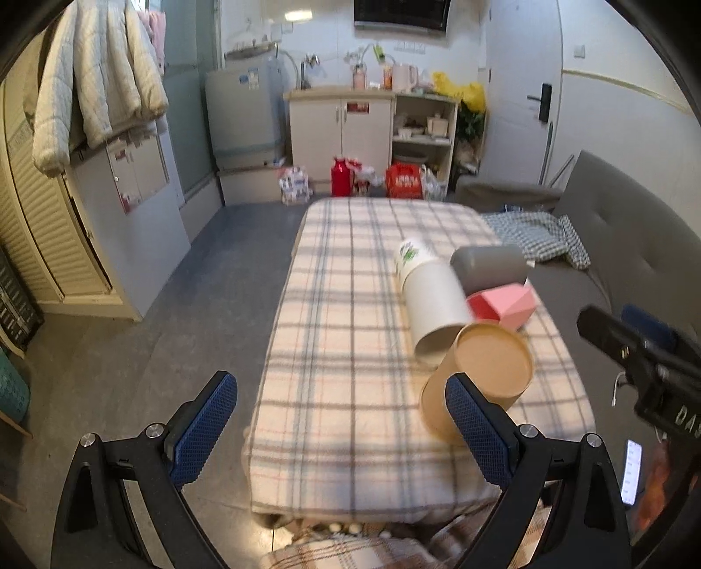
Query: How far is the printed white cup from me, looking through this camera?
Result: Roughly 32.4 cm.
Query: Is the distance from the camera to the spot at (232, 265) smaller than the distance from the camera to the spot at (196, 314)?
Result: No
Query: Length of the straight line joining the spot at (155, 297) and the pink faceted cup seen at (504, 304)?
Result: 138.4 cm or so.
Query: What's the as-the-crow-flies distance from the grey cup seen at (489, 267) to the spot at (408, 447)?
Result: I get 24.0 cm.
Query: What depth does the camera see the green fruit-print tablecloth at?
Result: I can't answer that: there isn't a green fruit-print tablecloth in the photo.
